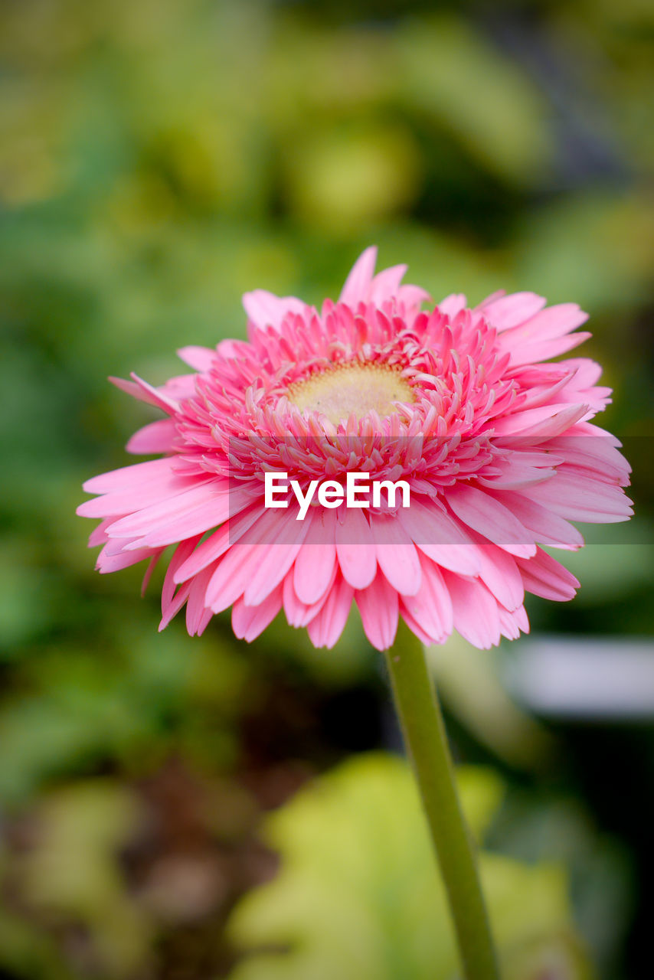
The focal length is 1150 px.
### Quick check: width of the pink petal at 178,515? (Unit: inches)
Approx. 0.3 inches.

### please estimate depth for the flower center at 351,391
(Unit: inches)
Approx. 8.8 inches.

### Give an estimate of the overall length of the flower center at 351,391. (Unit: inches)
Approx. 0.9 inches.

